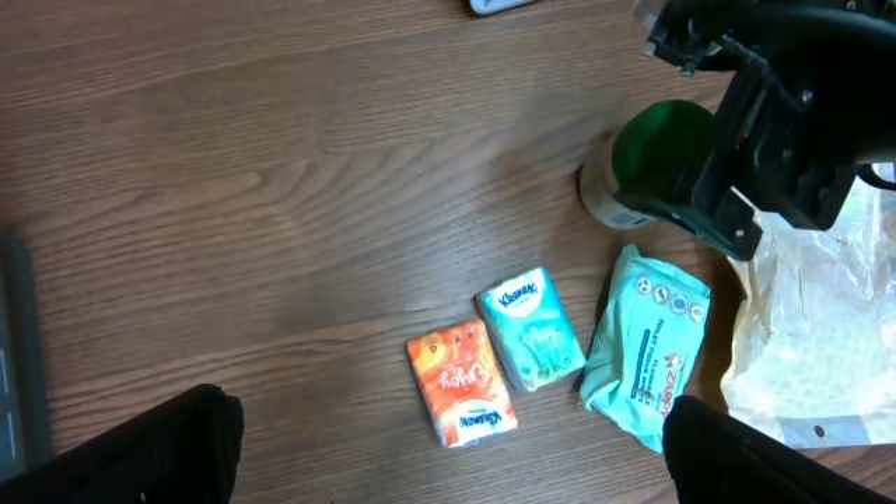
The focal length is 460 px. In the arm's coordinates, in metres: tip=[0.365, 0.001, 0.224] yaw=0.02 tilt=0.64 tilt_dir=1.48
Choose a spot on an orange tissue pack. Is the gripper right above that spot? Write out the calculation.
Orange tissue pack: pixel (452, 356)
Spot straight below the gripper: (422, 360)
Error right in the picture: about 0.019 m
Error up in the picture: about 0.003 m
Picture right, in the arm's axes = (cos(yaw), sin(yaw)) = (cos(0.02), sin(0.02)) = (1.000, 0.020)
Picture up, in the arm's axes = (-sin(yaw), cos(yaw)) = (-0.020, 1.000)
Move = error right * picture right + error up * picture up = 0.019 * (1.000, 0.020) + 0.003 * (-0.020, 1.000) = (0.019, 0.003) m
Goal = tip + move = (0.365, 0.001) + (0.019, 0.003) = (0.384, 0.004) m
Distance to move = sqrt(0.019^2 + 0.003^2) = 0.019 m
Lined up (within 0.02 m)? 0.019 < 0.02, so yes
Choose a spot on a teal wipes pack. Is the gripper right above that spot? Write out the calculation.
Teal wipes pack: pixel (648, 335)
Spot straight below the gripper: (422, 360)
Error right in the picture: about 0.155 m
Error up in the picture: about 0.017 m
Picture right, in the arm's axes = (cos(yaw), sin(yaw)) = (cos(0.02), sin(0.02)) = (1.000, 0.020)
Picture up, in the arm's axes = (-sin(yaw), cos(yaw)) = (-0.020, 1.000)
Move = error right * picture right + error up * picture up = 0.155 * (1.000, 0.020) + 0.017 * (-0.020, 1.000) = (0.155, 0.020) m
Goal = tip + move = (0.365, 0.001) + (0.155, 0.020) = (0.520, 0.021) m
Distance to move = sqrt(0.155^2 + 0.020^2) = 0.156 m
Lined up (within 0.02 m)? 0.156 >= 0.02, so no
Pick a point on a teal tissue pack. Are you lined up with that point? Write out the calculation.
Teal tissue pack: pixel (521, 307)
Spot straight below the gripper: (422, 360)
Error right in the picture: about 0.065 m
Error up in the picture: about 0.035 m
Picture right, in the arm's axes = (cos(yaw), sin(yaw)) = (cos(0.02), sin(0.02)) = (1.000, 0.020)
Picture up, in the arm's axes = (-sin(yaw), cos(yaw)) = (-0.020, 1.000)
Move = error right * picture right + error up * picture up = 0.065 * (1.000, 0.020) + 0.035 * (-0.020, 1.000) = (0.064, 0.036) m
Goal = tip + move = (0.365, 0.001) + (0.064, 0.036) = (0.429, 0.037) m
Distance to move = sqrt(0.064^2 + 0.036^2) = 0.073 m
Lined up (within 0.02 m)? 0.073 >= 0.02, so no
